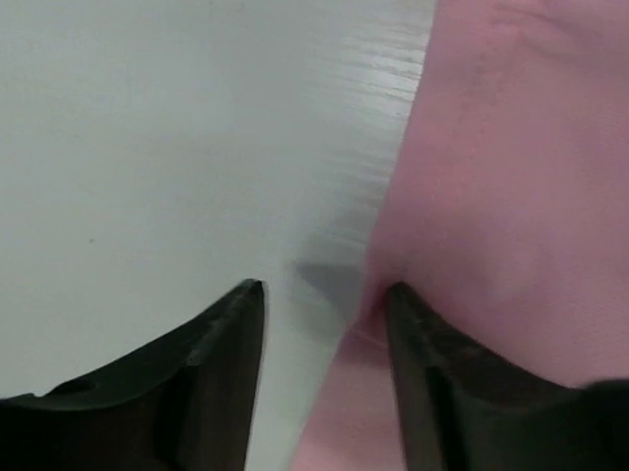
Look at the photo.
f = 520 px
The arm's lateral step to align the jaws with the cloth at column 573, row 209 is 6.3 cm right.
